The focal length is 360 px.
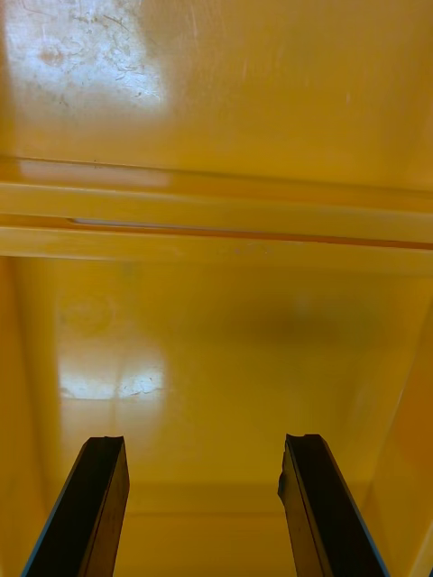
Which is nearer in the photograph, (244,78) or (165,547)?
(244,78)

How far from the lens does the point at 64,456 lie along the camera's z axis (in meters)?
0.298

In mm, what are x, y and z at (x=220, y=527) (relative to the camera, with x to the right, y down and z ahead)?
(12, 231, 326)

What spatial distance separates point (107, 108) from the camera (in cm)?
20.4

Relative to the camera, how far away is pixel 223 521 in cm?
33.0

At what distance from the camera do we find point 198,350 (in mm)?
266

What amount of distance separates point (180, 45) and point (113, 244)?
120mm

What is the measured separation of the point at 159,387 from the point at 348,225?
186 mm

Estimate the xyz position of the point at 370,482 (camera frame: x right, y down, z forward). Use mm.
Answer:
(153, 192, 331)

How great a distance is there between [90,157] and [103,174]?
0.61 inches

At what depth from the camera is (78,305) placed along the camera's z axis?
0.812 ft

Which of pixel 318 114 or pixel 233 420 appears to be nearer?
pixel 318 114

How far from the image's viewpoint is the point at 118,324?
25.5 cm

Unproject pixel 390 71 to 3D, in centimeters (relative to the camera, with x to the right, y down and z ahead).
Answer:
(10.6, -12.1, 20.4)

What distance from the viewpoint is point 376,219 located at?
170 mm

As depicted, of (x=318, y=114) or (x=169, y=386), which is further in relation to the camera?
(x=169, y=386)

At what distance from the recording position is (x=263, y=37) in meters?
0.195

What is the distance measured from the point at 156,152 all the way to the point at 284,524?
0.351 metres

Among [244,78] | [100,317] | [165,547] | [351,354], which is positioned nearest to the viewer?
[244,78]

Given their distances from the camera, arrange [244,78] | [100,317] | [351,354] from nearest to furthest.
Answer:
[244,78]
[100,317]
[351,354]

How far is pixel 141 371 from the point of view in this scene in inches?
10.65

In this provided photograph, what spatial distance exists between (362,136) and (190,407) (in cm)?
23.0

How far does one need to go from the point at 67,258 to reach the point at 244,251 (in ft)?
0.283
